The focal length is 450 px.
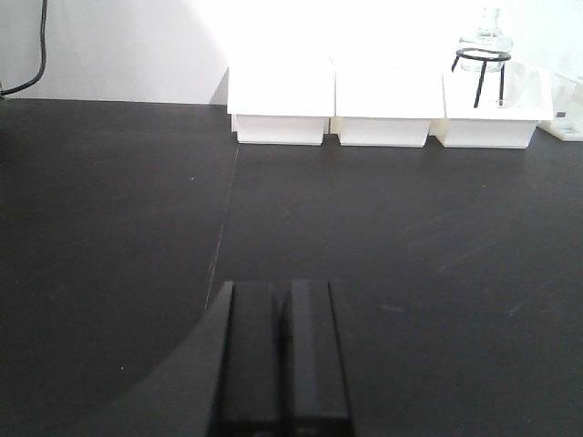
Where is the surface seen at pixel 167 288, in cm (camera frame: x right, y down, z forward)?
(-9.1, 7.5, 37.0)

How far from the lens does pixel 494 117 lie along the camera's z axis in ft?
2.09

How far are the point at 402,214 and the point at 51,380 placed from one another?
360 mm

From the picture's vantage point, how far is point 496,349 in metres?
0.32

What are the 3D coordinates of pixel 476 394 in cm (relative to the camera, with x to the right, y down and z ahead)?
(12.7, 12.6, 28.7)

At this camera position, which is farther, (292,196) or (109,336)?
(292,196)

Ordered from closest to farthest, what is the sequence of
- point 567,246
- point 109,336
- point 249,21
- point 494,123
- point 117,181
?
1. point 109,336
2. point 567,246
3. point 117,181
4. point 494,123
5. point 249,21

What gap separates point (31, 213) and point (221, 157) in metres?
0.24

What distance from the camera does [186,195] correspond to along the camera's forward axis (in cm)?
51.6

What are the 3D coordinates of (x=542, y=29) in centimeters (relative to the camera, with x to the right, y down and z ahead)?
(47.0, -29.8, 79.8)

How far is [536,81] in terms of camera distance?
2.181 feet

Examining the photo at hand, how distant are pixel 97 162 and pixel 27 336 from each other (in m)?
0.31

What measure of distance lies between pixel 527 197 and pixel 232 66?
42.6cm

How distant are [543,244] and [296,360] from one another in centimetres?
44.4

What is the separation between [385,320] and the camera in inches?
13.55

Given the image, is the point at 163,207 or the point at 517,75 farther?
the point at 517,75

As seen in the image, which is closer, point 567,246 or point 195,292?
point 195,292

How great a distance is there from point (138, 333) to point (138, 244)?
0.12 meters

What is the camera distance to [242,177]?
22.25 inches

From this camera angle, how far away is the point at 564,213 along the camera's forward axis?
0.50 m

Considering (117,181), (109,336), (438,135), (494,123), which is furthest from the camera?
(438,135)

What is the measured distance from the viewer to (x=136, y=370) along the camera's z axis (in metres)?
0.30

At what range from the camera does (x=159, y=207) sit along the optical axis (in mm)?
490
